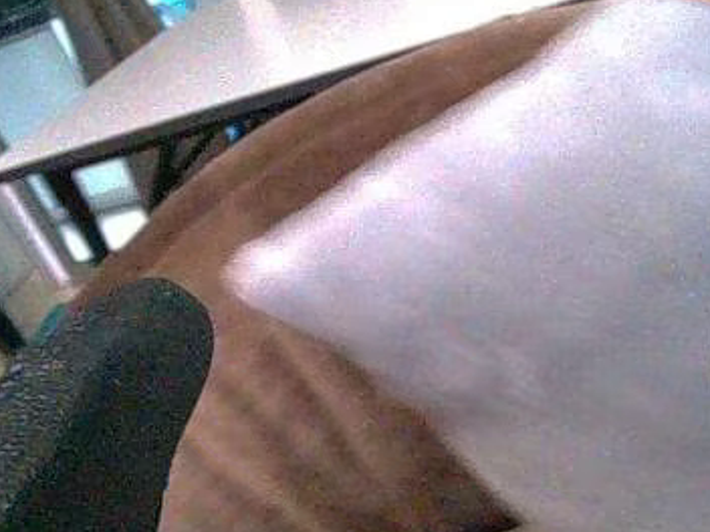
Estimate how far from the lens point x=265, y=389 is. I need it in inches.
25 inches
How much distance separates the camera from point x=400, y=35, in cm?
81 centimetres
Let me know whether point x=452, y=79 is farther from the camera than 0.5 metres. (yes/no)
Yes
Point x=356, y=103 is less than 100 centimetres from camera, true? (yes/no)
Yes
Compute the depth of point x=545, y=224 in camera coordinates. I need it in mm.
209 millimetres
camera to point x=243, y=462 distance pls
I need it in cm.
61 centimetres
